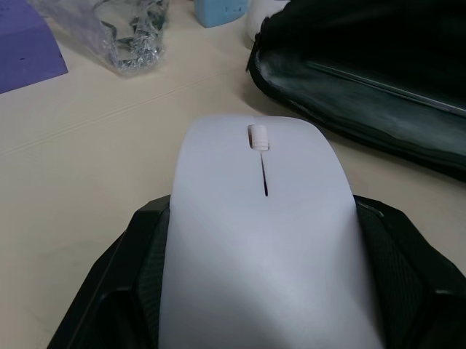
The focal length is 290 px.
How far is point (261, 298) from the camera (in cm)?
6.7
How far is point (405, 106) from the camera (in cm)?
19.9
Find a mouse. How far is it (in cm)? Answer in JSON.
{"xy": [267, 270], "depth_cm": 7.0}
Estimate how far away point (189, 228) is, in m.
0.077
